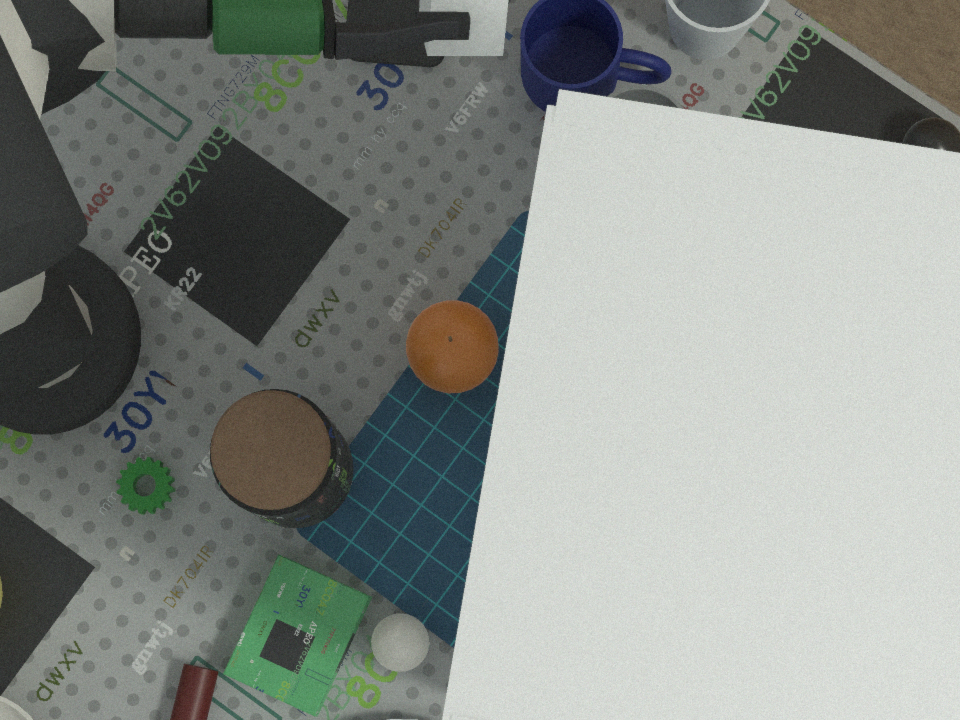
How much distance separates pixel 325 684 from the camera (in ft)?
4.603

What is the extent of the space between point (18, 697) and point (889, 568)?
32.58 inches

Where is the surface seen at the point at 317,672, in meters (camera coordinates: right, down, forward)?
(-0.111, 0.214, 1.404)

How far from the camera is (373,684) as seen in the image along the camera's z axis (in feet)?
4.688

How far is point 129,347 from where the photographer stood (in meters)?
1.435

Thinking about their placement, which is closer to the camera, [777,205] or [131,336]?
[777,205]

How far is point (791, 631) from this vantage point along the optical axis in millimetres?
773

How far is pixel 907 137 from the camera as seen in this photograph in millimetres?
1446

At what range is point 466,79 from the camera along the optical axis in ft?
4.889

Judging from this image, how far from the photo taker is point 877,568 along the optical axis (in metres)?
0.776

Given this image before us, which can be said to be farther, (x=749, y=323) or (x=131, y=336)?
(x=131, y=336)

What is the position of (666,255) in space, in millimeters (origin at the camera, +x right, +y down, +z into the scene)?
(72, -40, 795)

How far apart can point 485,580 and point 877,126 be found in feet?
2.608

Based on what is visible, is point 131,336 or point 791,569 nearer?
point 791,569

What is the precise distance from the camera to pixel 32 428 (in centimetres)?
142.9

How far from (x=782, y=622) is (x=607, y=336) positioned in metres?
0.127

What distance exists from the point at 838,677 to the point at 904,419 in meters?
0.101

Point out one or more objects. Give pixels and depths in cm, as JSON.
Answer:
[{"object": "gear", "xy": [133, 478], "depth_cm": 144.2}, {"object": "ball", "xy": [400, 642], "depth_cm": 139.1}]
